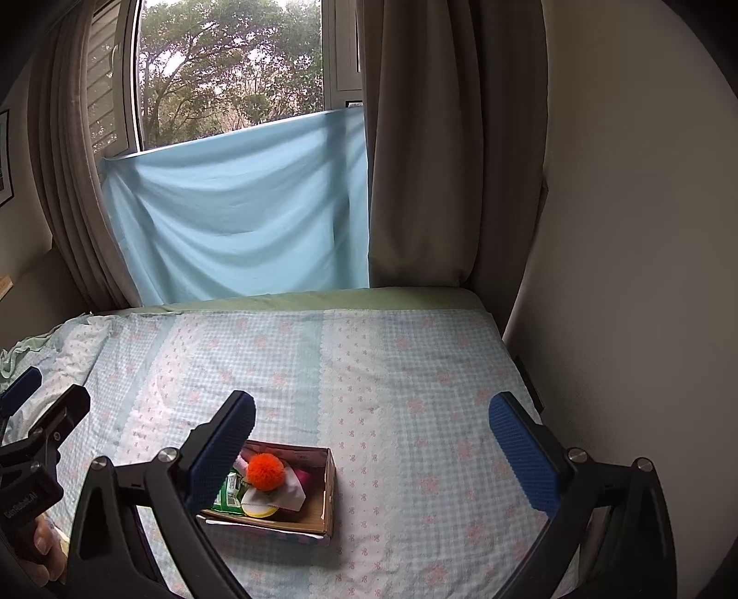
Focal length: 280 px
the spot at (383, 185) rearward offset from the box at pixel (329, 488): 34 centimeters.
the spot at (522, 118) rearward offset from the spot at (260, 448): 10 centimeters.
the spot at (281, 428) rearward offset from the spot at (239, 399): 50 centimeters.
